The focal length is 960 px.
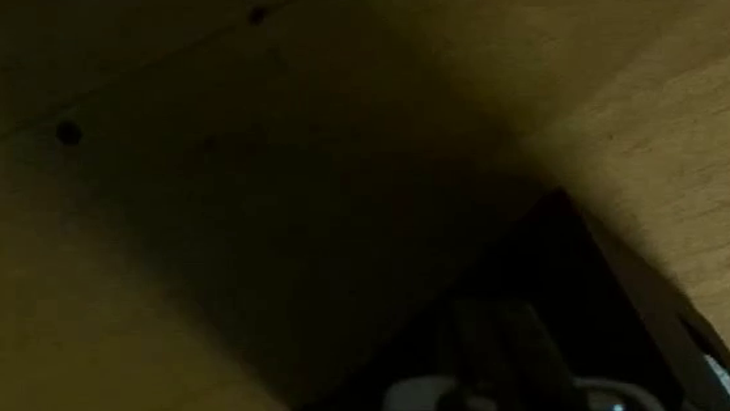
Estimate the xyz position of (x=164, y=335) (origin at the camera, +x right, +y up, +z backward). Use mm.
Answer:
(-76, -49, -355)

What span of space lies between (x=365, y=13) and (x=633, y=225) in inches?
4.76

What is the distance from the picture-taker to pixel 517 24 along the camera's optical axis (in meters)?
0.315

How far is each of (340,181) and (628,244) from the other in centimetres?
10.5

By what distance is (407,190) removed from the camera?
336mm

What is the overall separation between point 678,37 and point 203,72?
15.5 cm

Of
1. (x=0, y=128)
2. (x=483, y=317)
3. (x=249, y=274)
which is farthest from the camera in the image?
(x=249, y=274)

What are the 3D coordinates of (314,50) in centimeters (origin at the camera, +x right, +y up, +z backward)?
(-1.7, 5.1, -31.6)

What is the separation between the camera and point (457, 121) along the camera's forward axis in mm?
327

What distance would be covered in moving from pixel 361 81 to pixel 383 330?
0.312 feet

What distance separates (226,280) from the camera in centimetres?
34.7

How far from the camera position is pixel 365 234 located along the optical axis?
0.342m

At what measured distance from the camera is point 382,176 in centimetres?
33.4

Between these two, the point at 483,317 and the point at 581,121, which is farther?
the point at 581,121

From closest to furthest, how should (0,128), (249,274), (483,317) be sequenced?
(483,317)
(0,128)
(249,274)

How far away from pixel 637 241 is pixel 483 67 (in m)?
0.086

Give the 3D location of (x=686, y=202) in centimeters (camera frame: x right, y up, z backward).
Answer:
(11.1, 0.1, -34.1)

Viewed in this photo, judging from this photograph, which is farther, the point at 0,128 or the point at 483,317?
the point at 0,128

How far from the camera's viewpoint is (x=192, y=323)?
35.4 cm

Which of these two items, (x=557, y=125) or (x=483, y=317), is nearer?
(x=483, y=317)

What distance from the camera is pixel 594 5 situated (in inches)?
12.35

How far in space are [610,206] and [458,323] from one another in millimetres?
196

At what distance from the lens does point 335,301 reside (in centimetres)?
35.2
